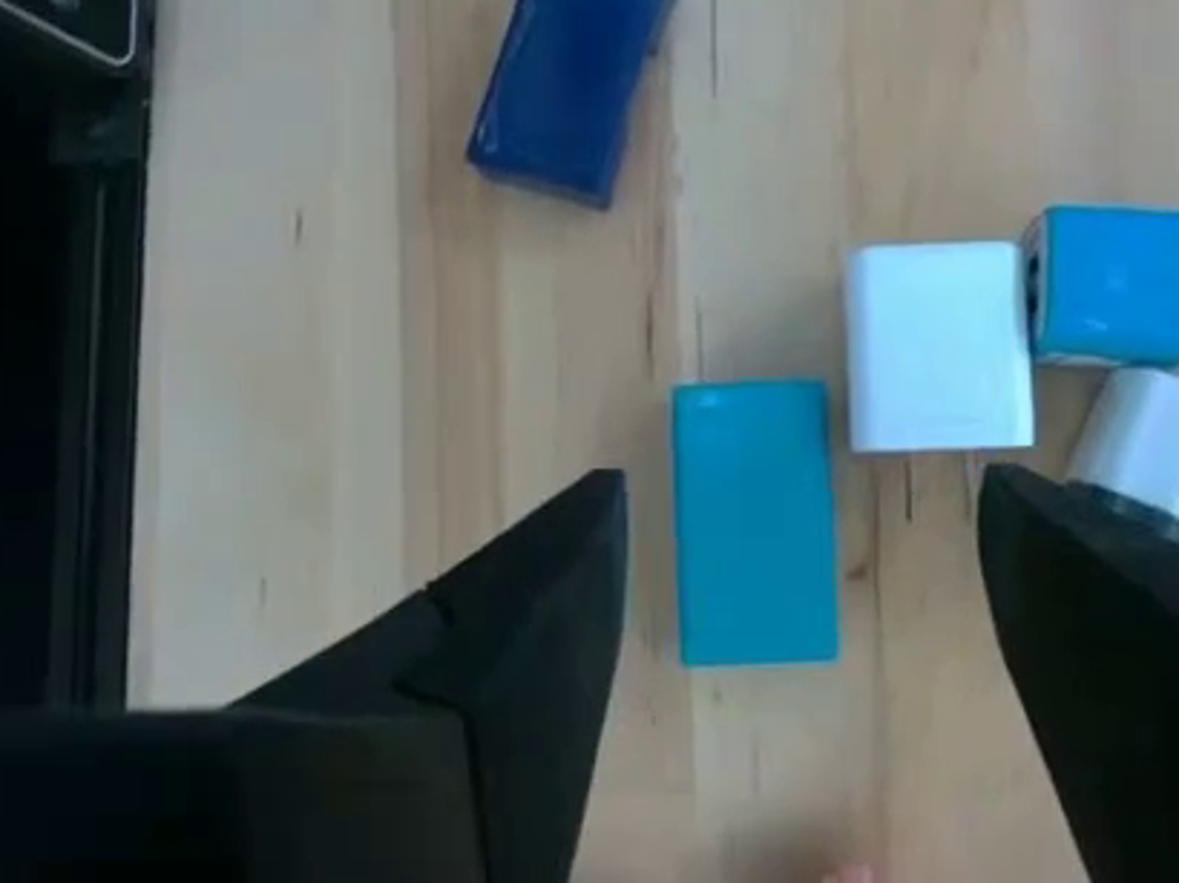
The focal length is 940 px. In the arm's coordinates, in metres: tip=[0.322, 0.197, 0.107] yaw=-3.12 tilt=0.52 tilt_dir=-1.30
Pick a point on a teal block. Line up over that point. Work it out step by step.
Teal block: pixel (757, 524)
Where the gripper would land: (846, 504)
Offset right in the picture ≈ -0.019 m
Offset up in the picture ≈ -0.005 m
Picture right, in the arm's axes = (cos(yaw), sin(yaw)) = (cos(-3.12), sin(-3.12)) = (-1.000, -0.022)
Picture up, in the arm's axes = (-sin(yaw), cos(yaw)) = (0.022, -1.000)
Move = offset right × picture right + offset up × picture up = -0.019 × (-1.000, -0.022) + (-0.005) × (0.022, -1.000) = (0.019, 0.005) m
New position = tip + move = (0.322, 0.197) + (0.019, 0.005) = (0.341, 0.202) m
Length of the move = √(0.019² + 0.005²) = 0.01965 m
Lined up already (within 0.02 m)? 0.01965 < 0.02, so yes
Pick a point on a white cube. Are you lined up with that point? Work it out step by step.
White cube: pixel (936, 343)
Where the gripper would land: (846, 504)
Offset right in the picture ≈ 0.021 m
Offset up in the picture ≈ 0.035 m
Picture right, in the arm's axes = (cos(yaw), sin(yaw)) = (cos(-3.12), sin(-3.12)) = (-1.000, -0.022)
Picture up, in the arm's axes = (-sin(yaw), cos(yaw)) = (0.022, -1.000)
Move = offset right × picture right + offset up × picture up = 0.021 × (-1.000, -0.022) + 0.035 × (0.022, -1.000) = (-0.020, -0.035) m
New position = tip + move = (0.322, 0.197) + (-0.020, -0.035) = (0.302, 0.162) m
Length of the move = √((-0.020)² + (-0.035)²) = 0.040 m
Lined up (within 0.02 m)? 0.040 ≥ 0.02, so no
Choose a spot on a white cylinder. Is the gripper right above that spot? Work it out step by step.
White cylinder: pixel (1168, 447)
Where the gripper would land: (846, 504)
Offset right in the picture ≈ 0.067 m
Offset up in the picture ≈ 0.013 m
Picture right, in the arm's axes = (cos(yaw), sin(yaw)) = (cos(-3.12), sin(-3.12)) = (-1.000, -0.022)
Picture up, in the arm's axes = (-sin(yaw), cos(yaw)) = (0.022, -1.000)
Move = offset right × picture right + offset up × picture up = 0.067 × (-1.000, -0.022) + 0.013 × (0.022, -1.000) = (-0.067, -0.014) m
New position = tip + move = (0.322, 0.197) + (-0.067, -0.014) = (0.255, 0.183) m
Length of the move = √((-0.067)² + (-0.014)²) = 0.068 m
Lined up (within 0.02 m)? 0.068 ≥ 0.02, so no
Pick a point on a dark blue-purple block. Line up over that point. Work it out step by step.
Dark blue-purple block: pixel (570, 61)
Where the gripper would land: (846, 504)
Offset right in the picture ≈ -0.064 m
Offset up in the picture ≈ 0.105 m
Picture right, in the arm's axes = (cos(yaw), sin(yaw)) = (cos(-3.12), sin(-3.12)) = (-1.000, -0.022)
Picture up, in the arm's axes = (-sin(yaw), cos(yaw)) = (0.022, -1.000)
Move = offset right × picture right + offset up × picture up = -0.064 × (-1.000, -0.022) + 0.105 × (0.022, -1.000) = (0.066, -0.104) m
New position = tip + move = (0.322, 0.197) + (0.066, -0.104) = (0.388, 0.093) m
Length of the move = √(0.066² + (-0.104)²) = 0.123 m
Lined up already (within 0.02 m)? 0.123 ≥ 0.02, so no
